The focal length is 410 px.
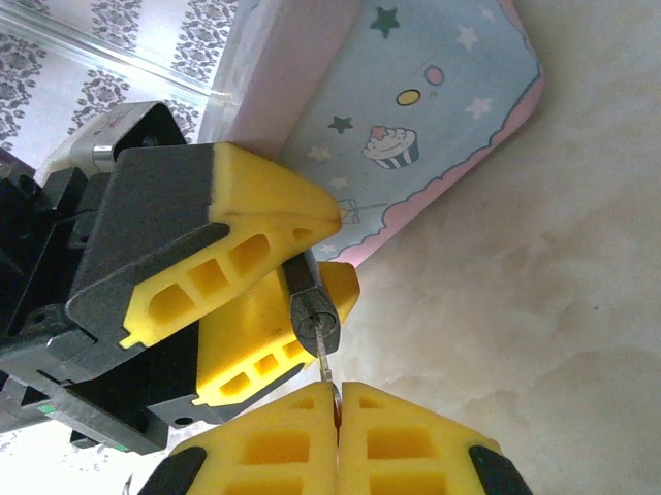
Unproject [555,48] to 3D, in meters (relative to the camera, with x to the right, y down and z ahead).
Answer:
(0.069, -0.062, 0.123)

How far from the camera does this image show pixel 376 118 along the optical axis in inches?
4.59

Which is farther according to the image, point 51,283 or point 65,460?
point 65,460

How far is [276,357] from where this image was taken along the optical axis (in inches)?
5.28

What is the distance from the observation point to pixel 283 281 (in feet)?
0.378

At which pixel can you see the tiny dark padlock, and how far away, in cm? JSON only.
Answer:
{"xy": [308, 304], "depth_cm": 11.0}

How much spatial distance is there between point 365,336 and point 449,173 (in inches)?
3.08

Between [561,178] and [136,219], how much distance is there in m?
0.113

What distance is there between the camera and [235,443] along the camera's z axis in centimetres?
6.6

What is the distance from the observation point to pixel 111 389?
0.392 feet

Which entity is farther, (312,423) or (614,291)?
(614,291)

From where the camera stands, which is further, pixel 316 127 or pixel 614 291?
pixel 316 127

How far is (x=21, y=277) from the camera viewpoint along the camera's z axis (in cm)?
10.4

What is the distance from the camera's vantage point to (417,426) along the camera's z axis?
0.070 meters

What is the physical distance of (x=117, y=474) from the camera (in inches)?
26.97

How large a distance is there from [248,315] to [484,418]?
7.8 cm

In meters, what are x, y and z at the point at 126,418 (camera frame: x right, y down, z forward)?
(-0.062, 0.051, 0.123)

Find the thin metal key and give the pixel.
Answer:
[322, 361]
